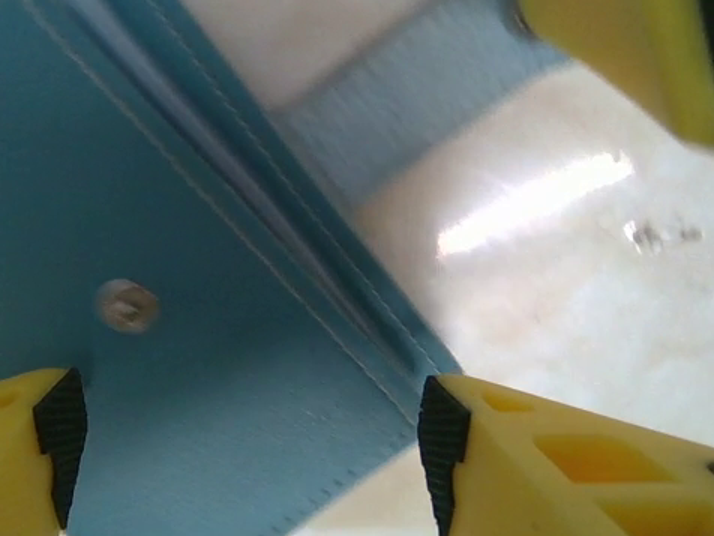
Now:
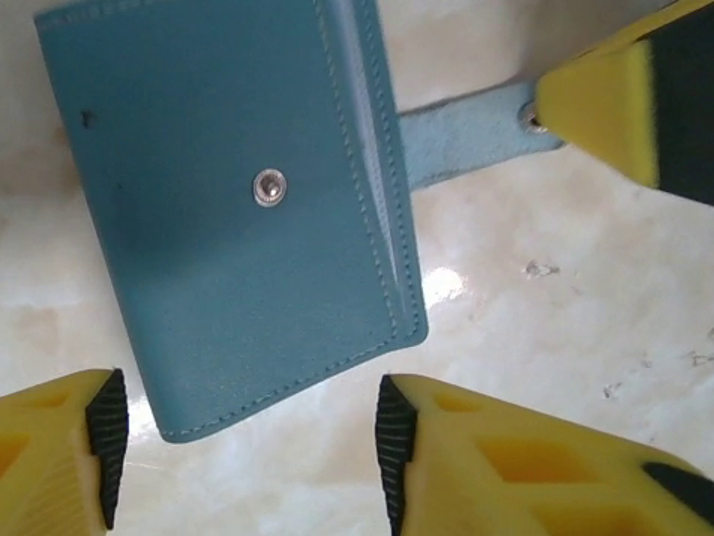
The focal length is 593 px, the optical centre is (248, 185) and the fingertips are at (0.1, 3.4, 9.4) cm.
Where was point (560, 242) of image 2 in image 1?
[695, 191]
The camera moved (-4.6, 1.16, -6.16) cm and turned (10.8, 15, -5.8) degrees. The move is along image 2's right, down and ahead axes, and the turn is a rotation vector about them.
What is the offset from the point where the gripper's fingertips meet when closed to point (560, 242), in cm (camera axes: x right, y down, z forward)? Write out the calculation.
Same point in image 1: (695, 191)
Lens distortion: small
Without the rotation = (695, 191) rotated by (-10.8, -15, 5.8) degrees = (487, 329)
Disparity in y = 329 - 242 = 87 px
Pixels from centre = 329 - 185 = 144 px
Depth = (focal length × move down - pixels from centre × move ahead) / disparity = (593 × 1.16 - 144 × (-6.16)) / 87 = (687.88 - (-887.04)) / 87 = 1574.92 / 87 = 18.1 cm
Right of the camera = (x - centre x) × depth / focal length = (560 - 248) × 18.1 / 593 = 9.5 cm
Down from the camera = (y - centre y) × depth / focal length = (242 - 185) × 18.1 / 593 = 1.7 cm
From the fingertips = (right, down, depth) - fingertips = (9.5, 1.7, 18.1) - (0.1, 3.4, 9.4) = (9.4, -1.7, 8.7) cm
Between the fingers? no
